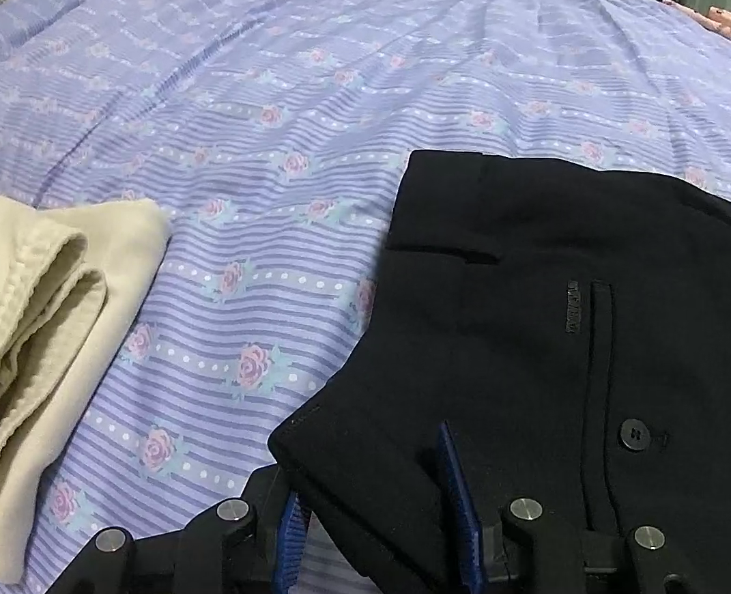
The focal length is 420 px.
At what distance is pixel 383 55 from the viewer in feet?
1.16

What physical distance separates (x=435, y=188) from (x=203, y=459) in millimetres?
166

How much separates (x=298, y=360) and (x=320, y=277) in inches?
1.82

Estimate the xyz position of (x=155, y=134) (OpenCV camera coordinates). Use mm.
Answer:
(-187, -148, 324)

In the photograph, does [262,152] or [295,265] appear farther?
[262,152]

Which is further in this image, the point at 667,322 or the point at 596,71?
the point at 596,71

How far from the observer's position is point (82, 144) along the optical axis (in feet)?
1.09

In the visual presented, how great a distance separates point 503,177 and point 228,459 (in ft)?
0.60

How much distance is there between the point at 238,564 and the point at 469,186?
185 millimetres

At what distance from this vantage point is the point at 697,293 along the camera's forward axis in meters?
0.16

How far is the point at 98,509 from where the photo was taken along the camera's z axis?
0.15 meters

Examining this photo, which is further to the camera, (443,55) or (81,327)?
(443,55)

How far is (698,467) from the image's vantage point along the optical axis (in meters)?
0.12

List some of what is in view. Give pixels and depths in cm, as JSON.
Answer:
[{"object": "bed", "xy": [274, 87], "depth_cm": 33.7}]

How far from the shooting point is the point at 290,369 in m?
0.18

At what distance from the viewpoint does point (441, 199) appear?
0.20 m

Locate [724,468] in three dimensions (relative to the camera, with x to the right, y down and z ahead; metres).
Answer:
(0.149, 0.068, 0.115)

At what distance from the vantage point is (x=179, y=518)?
150mm
